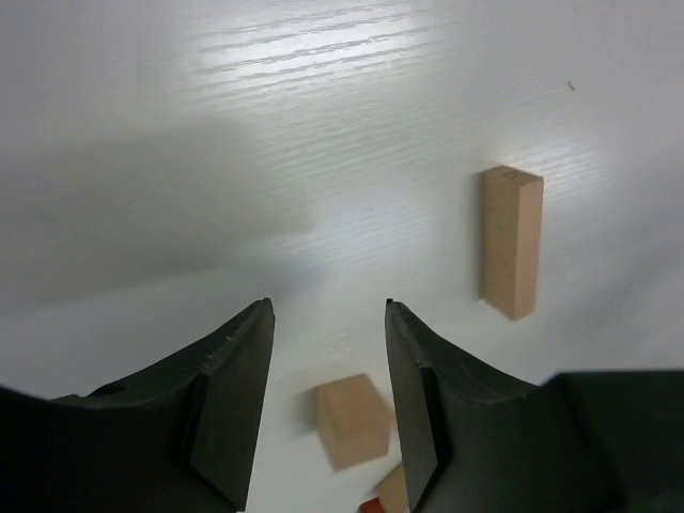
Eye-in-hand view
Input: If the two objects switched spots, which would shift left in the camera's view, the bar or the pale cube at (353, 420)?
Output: The bar.
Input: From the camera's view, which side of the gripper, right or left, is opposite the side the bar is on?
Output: Left.
